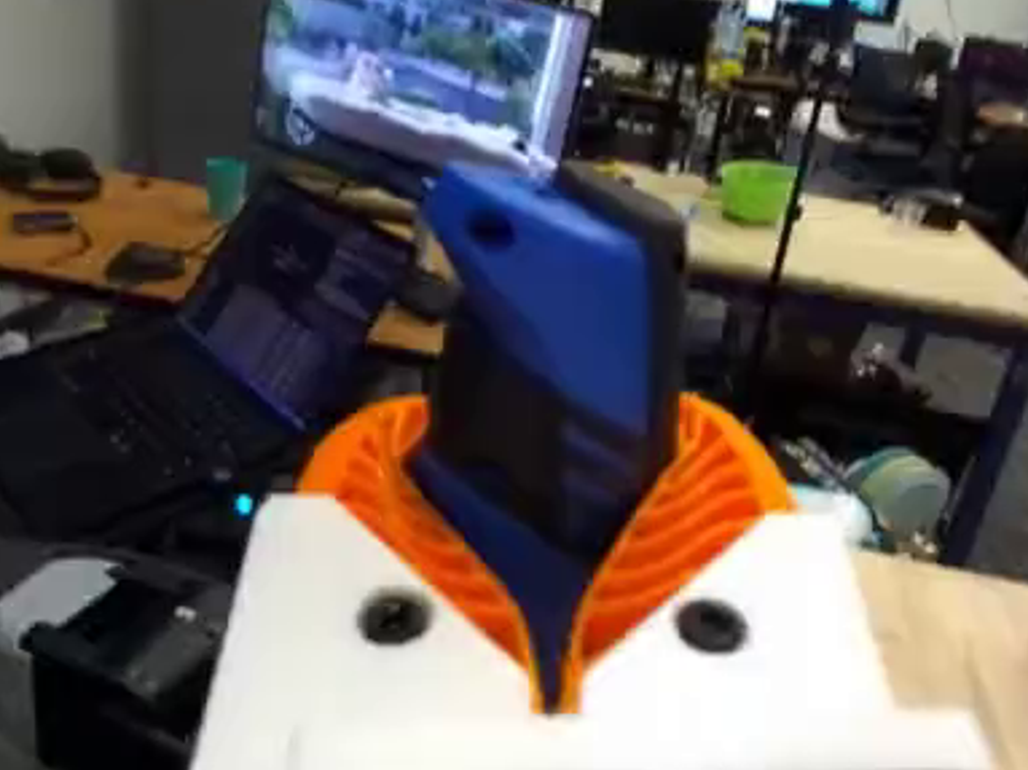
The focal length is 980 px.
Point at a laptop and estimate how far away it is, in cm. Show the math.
Location: (159, 409)
Edge pixels: (2, 487), (403, 242)
Size in pixels = √((403 − 2)² + (487 − 242)²) = 470 px
Real size ≈ 41.8 cm
Distance = focal length × real size / size in pixels = 980 × 41.8 / 470 = 87.2 cm
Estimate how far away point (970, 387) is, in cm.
383.5
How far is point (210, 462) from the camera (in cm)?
88.2
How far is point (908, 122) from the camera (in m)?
6.02
